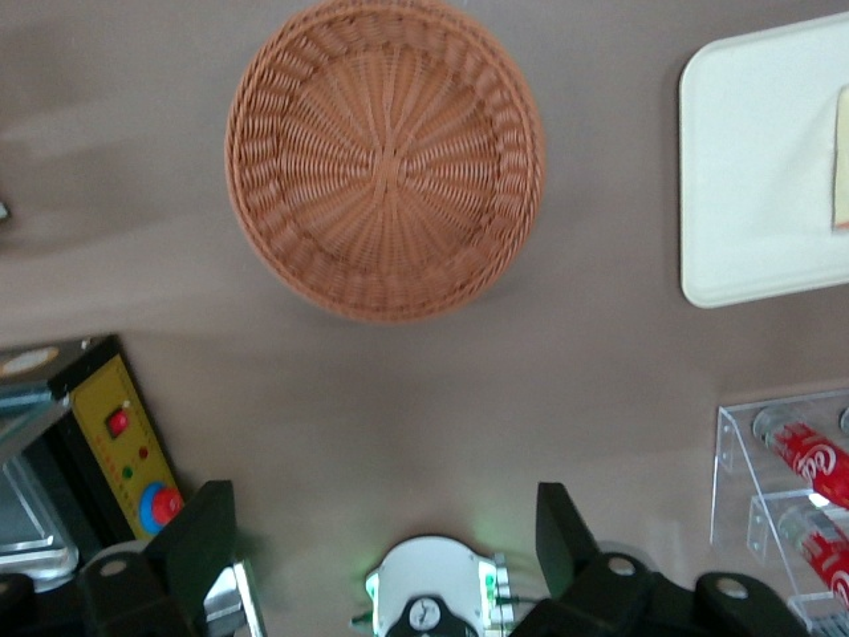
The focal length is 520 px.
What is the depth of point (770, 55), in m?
0.481
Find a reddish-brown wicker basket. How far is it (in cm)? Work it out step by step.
Pixel: (388, 155)
Edges: (227, 161), (544, 161)
Size in pixels = 544 - 227 = 317 px
Actual size: about 28.6 cm
Depth = focal length * actual size / size in pixels = 520 * 28.6 / 317 = 46.9 cm
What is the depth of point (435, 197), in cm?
51.9
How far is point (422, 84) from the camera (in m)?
0.478
